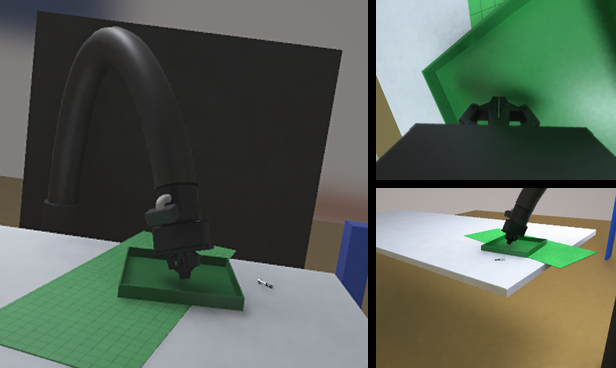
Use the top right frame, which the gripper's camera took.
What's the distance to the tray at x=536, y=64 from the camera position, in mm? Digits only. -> 94
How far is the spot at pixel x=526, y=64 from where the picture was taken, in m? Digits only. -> 0.097
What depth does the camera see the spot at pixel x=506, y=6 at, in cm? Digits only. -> 8.0
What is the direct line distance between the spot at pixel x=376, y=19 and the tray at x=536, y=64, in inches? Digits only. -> 12.4
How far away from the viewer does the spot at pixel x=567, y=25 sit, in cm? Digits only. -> 7.9
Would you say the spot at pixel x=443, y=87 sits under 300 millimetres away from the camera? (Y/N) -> Y
